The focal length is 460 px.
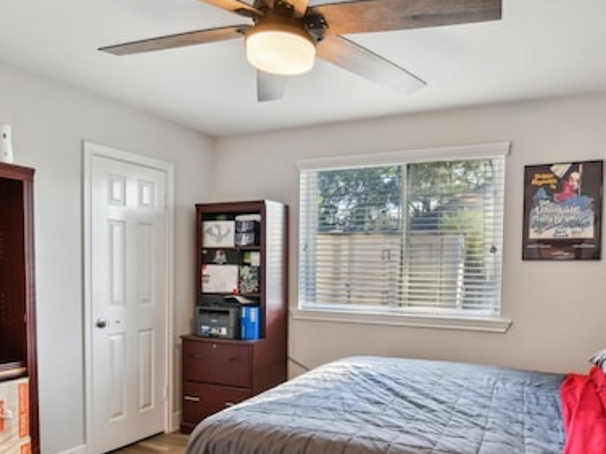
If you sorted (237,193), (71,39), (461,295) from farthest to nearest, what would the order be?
(237,193) → (461,295) → (71,39)

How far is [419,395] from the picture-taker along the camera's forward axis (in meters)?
2.21

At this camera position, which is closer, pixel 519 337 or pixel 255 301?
pixel 519 337

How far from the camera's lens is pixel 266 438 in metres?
1.77

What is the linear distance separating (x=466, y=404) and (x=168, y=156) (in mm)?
2976

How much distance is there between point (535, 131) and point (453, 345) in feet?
5.22

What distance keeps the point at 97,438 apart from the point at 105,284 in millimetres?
1065

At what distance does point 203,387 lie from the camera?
11.9 ft

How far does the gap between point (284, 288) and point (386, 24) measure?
8.30 ft

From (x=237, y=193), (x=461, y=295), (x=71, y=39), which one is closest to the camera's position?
(x=71, y=39)

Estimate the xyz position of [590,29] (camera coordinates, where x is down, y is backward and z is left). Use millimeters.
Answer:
(-923, -2076, -1357)

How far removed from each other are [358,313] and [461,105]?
1.72 meters

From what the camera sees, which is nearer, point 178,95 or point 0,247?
point 0,247

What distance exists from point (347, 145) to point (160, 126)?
1.48 metres

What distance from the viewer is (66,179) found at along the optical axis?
320cm

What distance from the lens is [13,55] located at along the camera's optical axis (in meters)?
2.84

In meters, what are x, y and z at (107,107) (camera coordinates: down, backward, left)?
(-0.81, -3.48, 1.32)

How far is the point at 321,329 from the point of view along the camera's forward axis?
3.70 metres

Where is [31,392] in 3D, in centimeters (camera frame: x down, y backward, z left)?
(90, -258, 143)

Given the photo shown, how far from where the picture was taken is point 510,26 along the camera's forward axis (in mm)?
2109

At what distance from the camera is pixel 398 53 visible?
2.47 meters

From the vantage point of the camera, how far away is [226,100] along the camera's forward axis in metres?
3.35
